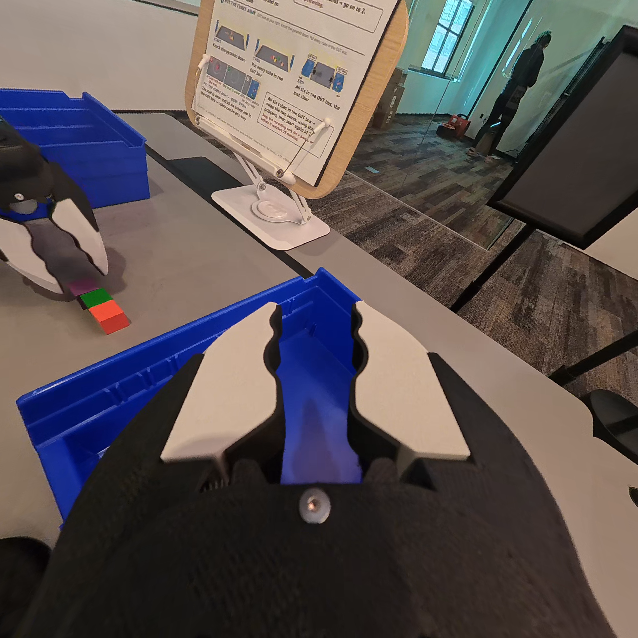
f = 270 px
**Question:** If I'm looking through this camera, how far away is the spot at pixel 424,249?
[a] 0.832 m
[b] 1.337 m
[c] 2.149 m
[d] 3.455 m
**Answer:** [c]

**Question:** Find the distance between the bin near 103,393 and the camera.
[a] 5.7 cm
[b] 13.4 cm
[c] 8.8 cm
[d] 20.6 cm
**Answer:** [d]

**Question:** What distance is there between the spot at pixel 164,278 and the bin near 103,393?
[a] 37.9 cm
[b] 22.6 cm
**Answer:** [b]

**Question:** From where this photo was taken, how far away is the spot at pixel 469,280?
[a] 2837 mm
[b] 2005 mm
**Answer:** [b]

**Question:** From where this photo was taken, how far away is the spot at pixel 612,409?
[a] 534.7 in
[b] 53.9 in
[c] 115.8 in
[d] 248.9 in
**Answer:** [b]

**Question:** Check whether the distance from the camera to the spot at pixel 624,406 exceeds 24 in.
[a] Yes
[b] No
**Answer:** [a]

